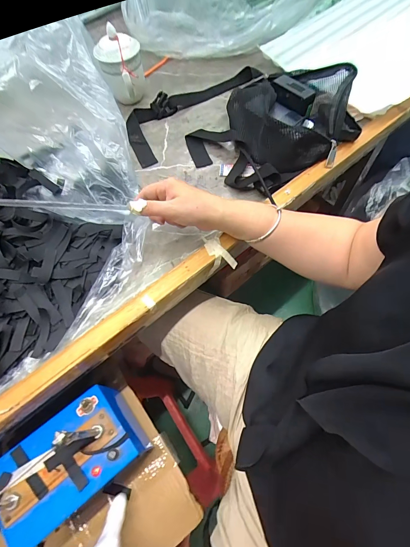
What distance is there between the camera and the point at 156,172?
0.53 metres

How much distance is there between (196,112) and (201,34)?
0.659ft

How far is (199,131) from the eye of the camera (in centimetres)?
55.4

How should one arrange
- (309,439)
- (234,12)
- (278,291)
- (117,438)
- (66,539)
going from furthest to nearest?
1. (278,291)
2. (234,12)
3. (66,539)
4. (117,438)
5. (309,439)

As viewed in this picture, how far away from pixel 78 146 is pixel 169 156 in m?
0.16

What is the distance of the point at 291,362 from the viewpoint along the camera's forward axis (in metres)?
0.35

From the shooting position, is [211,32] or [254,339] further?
[211,32]

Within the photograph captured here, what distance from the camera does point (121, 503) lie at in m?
0.43

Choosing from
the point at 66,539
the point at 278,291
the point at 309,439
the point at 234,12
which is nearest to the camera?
the point at 309,439

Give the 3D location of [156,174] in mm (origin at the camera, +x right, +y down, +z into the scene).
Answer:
(-88, -180, 530)

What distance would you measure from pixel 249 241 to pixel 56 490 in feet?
1.34

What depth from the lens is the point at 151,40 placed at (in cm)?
63.9

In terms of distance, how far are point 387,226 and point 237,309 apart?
0.856 ft

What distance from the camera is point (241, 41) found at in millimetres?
652

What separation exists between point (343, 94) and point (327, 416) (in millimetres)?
499

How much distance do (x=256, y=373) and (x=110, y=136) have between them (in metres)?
0.41

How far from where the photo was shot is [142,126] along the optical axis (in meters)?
0.58

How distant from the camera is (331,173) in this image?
1.639ft

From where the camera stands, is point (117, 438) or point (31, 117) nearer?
point (117, 438)

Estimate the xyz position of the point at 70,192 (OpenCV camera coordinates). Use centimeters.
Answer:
(-22.9, -13.8, 49.9)

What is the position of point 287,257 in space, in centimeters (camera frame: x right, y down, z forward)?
(11.6, -2.2, 40.3)

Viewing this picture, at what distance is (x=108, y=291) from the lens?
0.41m

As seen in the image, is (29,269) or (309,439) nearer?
(309,439)
